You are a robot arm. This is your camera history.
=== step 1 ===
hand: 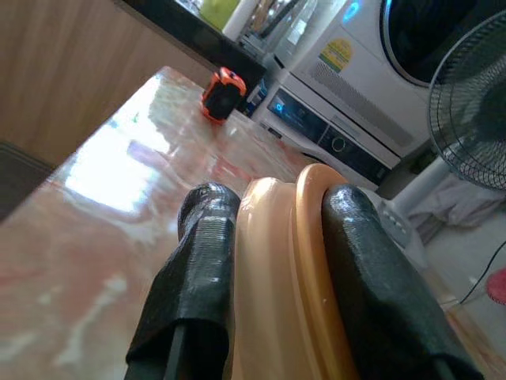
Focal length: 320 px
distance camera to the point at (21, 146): 109.0 cm
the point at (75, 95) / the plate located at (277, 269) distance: 115.8 cm
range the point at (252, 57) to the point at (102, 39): 45.9 cm
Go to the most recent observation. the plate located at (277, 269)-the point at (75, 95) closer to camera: The plate located at (277, 269)
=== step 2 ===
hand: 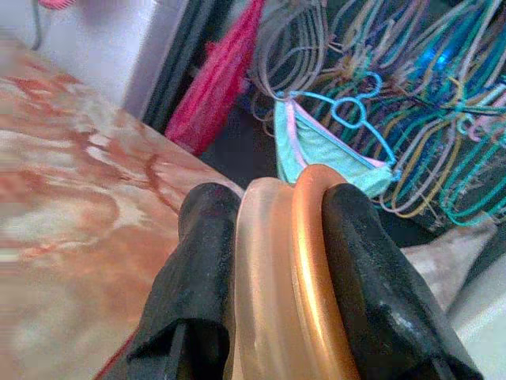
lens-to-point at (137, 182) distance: 37.2 cm
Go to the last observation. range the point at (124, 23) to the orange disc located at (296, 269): 70.3 cm
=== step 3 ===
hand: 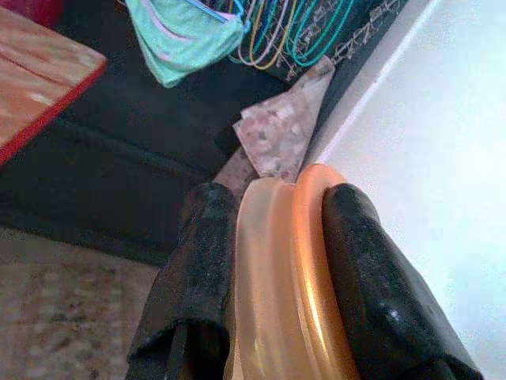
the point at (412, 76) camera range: 65.5 cm
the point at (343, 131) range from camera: 80.6 cm
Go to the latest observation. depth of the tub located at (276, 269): 7.5 cm
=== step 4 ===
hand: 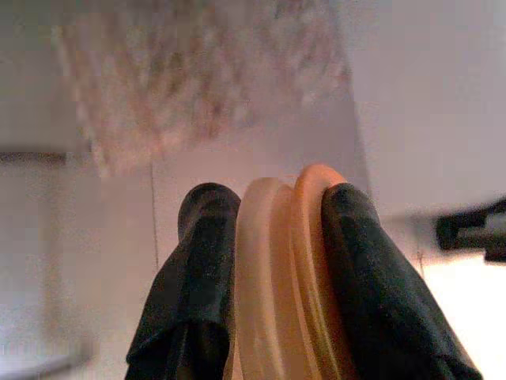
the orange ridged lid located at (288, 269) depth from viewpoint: 7.0 cm
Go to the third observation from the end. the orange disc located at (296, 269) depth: 7.3 cm
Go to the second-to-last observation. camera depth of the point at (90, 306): 92.1 cm
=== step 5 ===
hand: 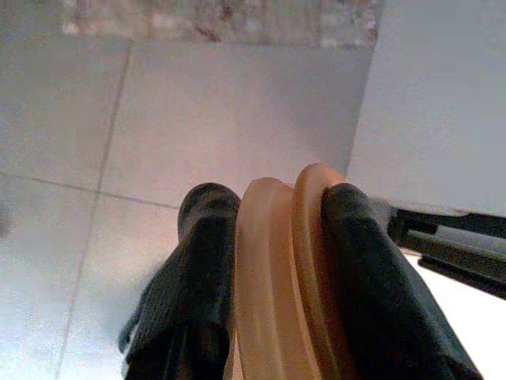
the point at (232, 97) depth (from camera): 65.7 cm
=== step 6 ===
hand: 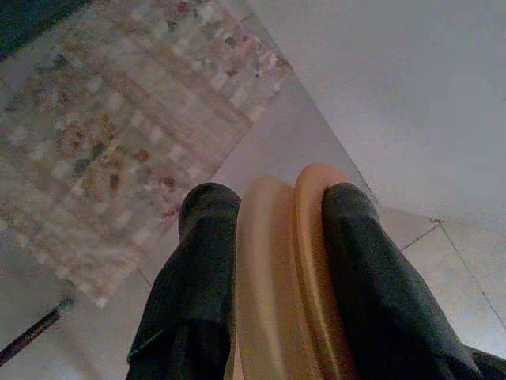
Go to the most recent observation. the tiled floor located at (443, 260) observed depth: 70.2 cm
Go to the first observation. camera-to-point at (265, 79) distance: 111.2 cm
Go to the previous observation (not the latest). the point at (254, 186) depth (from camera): 10.1 cm
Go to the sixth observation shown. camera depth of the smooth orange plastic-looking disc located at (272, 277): 6.4 cm
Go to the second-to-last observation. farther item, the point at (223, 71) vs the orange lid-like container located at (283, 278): The point at (223, 71)
